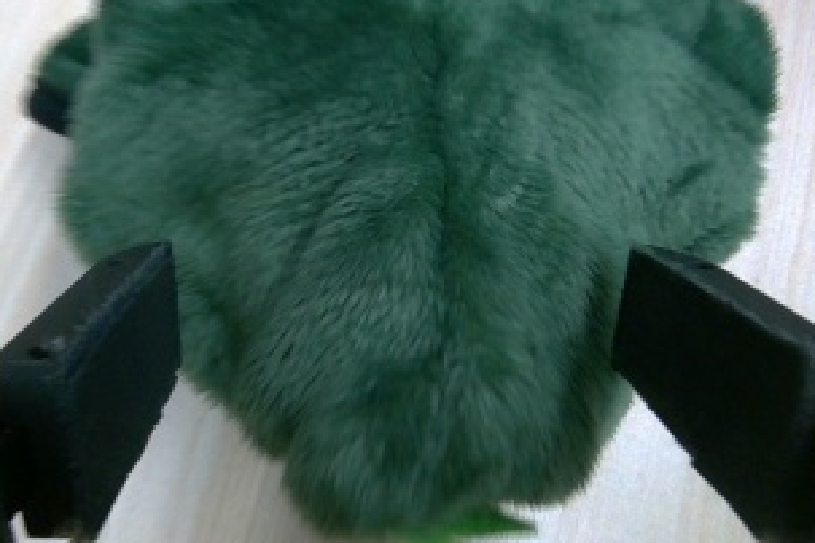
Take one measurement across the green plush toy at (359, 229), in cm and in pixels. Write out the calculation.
Physical size ≈ 13.0 cm
Endpoints: (68, 229), (751, 229)
Size in the image = 751 - 68 = 683 px
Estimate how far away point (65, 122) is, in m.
0.141
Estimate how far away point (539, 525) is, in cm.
14.9
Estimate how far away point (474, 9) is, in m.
0.105
